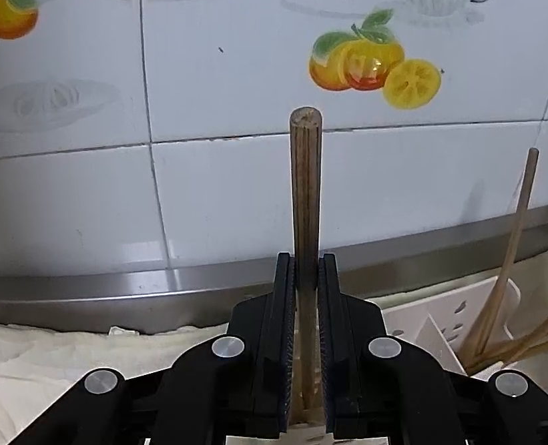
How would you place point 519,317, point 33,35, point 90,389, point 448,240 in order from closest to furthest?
point 90,389 → point 33,35 → point 448,240 → point 519,317

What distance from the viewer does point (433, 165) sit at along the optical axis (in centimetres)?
30.9

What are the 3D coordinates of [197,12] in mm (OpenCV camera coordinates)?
(-43, -112, 199)

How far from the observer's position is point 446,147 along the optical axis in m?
0.299

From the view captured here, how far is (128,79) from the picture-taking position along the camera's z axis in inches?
8.46

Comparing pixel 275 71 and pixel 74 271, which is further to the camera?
pixel 74 271

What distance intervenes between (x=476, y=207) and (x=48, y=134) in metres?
0.359

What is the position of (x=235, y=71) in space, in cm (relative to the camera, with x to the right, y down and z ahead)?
(-2.3, -8.7, 22.7)

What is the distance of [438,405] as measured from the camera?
0.210 ft

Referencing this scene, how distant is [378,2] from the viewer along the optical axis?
0.214m

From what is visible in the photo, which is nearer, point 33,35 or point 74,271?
point 33,35

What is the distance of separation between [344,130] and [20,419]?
364mm

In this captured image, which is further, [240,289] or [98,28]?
[240,289]

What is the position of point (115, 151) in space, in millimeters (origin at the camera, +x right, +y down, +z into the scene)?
(-100, -42, 242)

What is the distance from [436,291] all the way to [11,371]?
0.390m

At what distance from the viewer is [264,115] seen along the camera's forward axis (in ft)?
0.820

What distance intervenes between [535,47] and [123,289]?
0.372 metres

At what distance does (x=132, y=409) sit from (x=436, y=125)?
0.925 feet

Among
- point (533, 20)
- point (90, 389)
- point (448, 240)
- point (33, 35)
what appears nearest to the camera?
point (90, 389)

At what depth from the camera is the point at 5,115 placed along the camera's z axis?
0.208m

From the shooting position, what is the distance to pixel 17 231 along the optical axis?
0.862 feet

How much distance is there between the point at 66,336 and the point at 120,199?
0.384 feet

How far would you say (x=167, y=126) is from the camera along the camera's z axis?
0.240 metres
